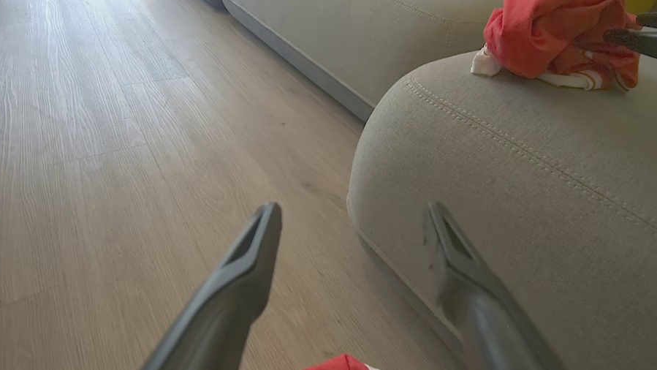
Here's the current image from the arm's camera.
What's the depth of the spot at pixel (335, 126) in this frame?
A) 0.941 m
B) 1.938 m
C) 0.457 m
D) 3.990 m
A) 0.941 m

From the camera, how far is the spot at pixel (108, 23)?
A) 1.354 m
B) 0.660 m
A) 1.354 m

Let me know the depth of the spot at pixel (557, 273).
A) 0.561 m
B) 0.282 m
B) 0.282 m

Tell me the distance between the camera and the spot at pixel (655, 134).
A) 0.151 m
B) 0.285 m
C) 0.540 m
B) 0.285 m

How far do you reckon the spot at pixel (655, 134) is from the spot at pixel (557, 273)?
A) 0.156 m
B) 0.279 m
A) 0.156 m

Any idea how far the spot at pixel (15, 38) is from the spot at pixel (335, 126)?
A) 0.590 m
B) 1.123 m
B) 1.123 m

Give the 3D distance separating the spot at pixel (224, 209) and the spot at pixel (387, 180).
A) 0.372 m
B) 0.195 m
A) 0.372 m

